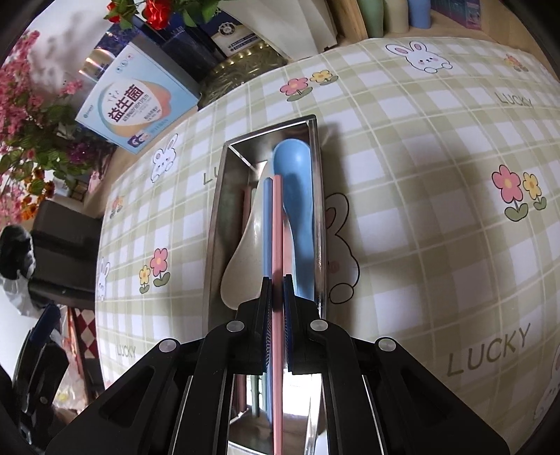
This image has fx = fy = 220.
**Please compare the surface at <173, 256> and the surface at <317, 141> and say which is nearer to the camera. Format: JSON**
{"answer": "surface at <317, 141>"}

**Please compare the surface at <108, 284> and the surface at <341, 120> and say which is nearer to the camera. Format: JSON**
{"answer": "surface at <341, 120>"}

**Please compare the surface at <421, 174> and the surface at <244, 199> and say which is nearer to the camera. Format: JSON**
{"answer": "surface at <421, 174>"}

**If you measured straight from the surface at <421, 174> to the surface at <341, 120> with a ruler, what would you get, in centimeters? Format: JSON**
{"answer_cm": 10.2}

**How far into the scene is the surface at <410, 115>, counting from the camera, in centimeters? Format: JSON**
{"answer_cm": 16.5}

